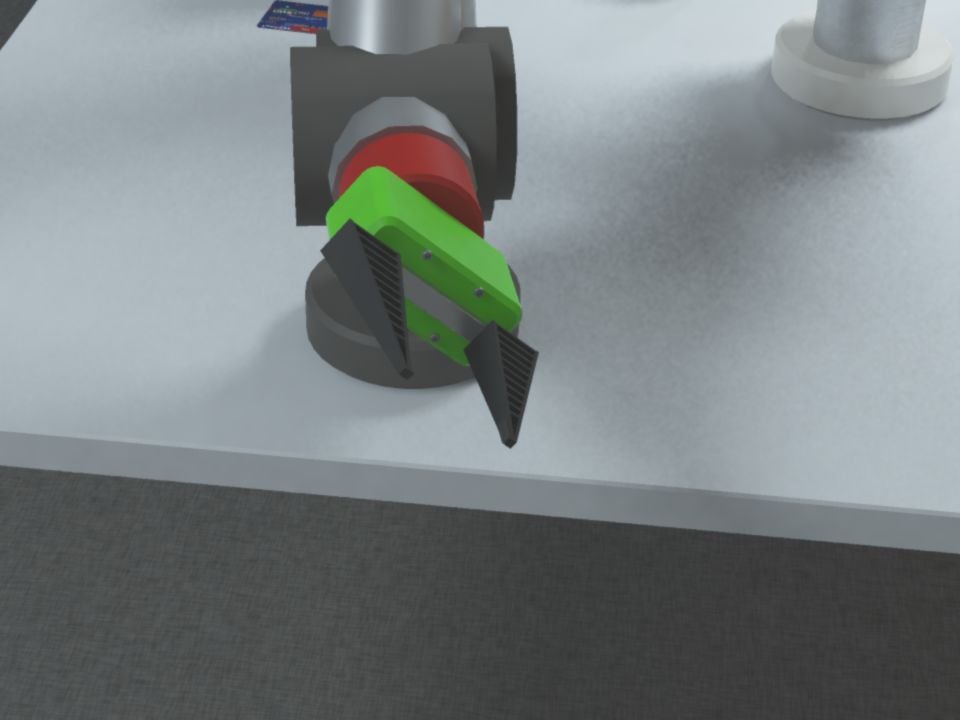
distance camera the point at (354,335)
1.10m

please estimate depth for the point at (844,14)
1.40m

the depth at the point at (630,229)?
1.27m

Distance from camera to the point at (375,597): does it exceed 4m? True or false?
false

What's the camera's distance to the point at (299,216)?
1.03m

